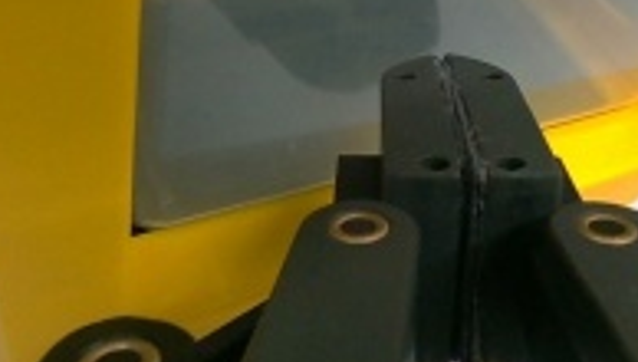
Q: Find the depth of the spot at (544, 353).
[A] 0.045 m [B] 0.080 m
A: [B] 0.080 m
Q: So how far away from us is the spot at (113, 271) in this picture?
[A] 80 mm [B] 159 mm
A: [A] 80 mm
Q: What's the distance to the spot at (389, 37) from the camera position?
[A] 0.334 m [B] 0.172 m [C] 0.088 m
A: [C] 0.088 m
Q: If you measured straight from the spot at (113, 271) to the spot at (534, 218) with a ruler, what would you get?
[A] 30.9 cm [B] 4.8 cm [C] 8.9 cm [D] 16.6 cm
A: [B] 4.8 cm
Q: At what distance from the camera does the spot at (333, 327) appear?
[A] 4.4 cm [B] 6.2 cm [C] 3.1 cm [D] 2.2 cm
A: [B] 6.2 cm
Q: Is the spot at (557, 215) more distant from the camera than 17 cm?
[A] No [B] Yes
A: [A] No
